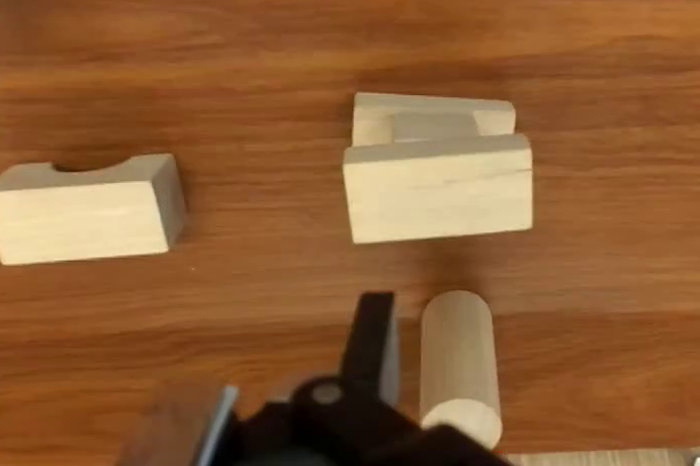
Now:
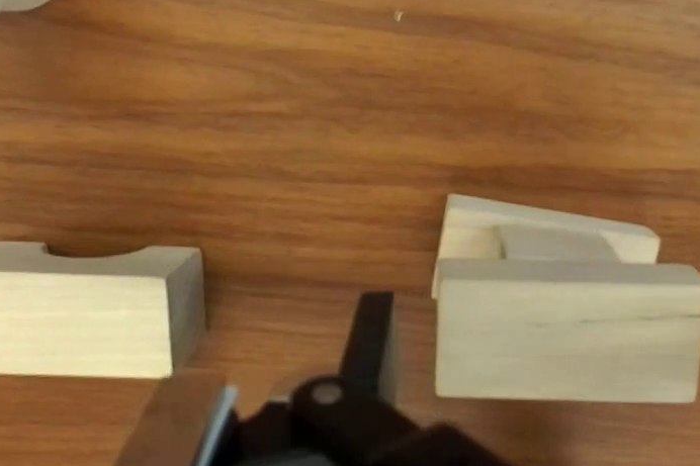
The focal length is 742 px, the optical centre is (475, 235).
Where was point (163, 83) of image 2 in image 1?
[120, 29]
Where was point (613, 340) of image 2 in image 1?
[470, 192]
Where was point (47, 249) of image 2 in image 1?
[54, 167]
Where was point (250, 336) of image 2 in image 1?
[223, 215]
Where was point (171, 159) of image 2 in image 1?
[138, 87]
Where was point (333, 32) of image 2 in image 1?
out of view
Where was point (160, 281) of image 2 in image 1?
[146, 183]
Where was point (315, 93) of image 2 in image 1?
[240, 25]
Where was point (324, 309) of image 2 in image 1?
[274, 189]
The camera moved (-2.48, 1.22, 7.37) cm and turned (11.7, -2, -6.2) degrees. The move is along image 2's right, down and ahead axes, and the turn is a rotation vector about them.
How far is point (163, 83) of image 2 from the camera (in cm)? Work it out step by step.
In image 1: (120, 29)
Lens distortion: small
With the camera's turn undone = (120, 29) rotated by (-11.7, 2, 6.2) degrees = (179, 154)
Shift in y = 154 - 83 = 71 px
Pixels from centre = 154 - 235 = -81 px
Depth = (focal length * move down - pixels from centre * move ahead) / shift = (742 * 1.22 - (-81) * 7.37) / 71 = (905.24 - (-596.97)) / 71 = 1502.21 / 71 = 21.2 cm
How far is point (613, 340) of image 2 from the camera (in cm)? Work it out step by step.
In image 1: (470, 192)
Lens distortion: small
With the camera's turn undone = (470, 192) rotated by (-11.7, 2, 6.2) degrees = (492, 345)
Shift in x = 492 - 613 = -121 px
Pixels from centre = 492 - 475 = 17 px
Depth = (focal length * move right - pixels from centre * move ahead) / shift = (742 * (-2.48) - 17 * 7.37) / (-121) = (-1840.16 - 125.29) / (-121) = -1965.45 / (-121) = 16.2 cm
